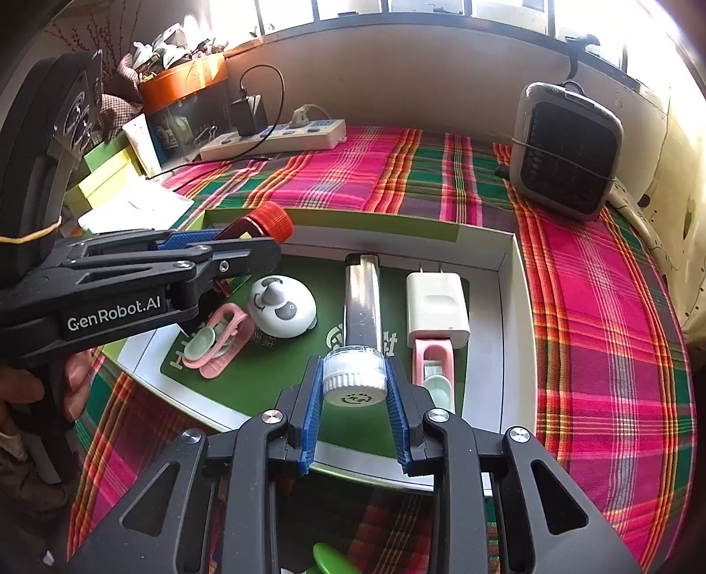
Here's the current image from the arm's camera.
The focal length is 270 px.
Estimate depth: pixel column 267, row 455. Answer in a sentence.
Relative to the camera, pixel column 267, row 455 sits at a depth of 6.2 centimeters.
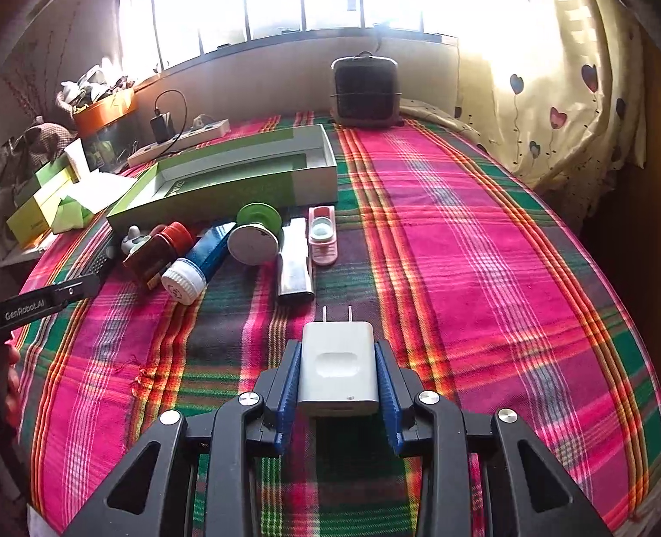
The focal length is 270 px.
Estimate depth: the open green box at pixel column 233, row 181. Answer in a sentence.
Relative to the camera, the open green box at pixel column 233, row 181 sits at a depth of 20.4 centimeters.
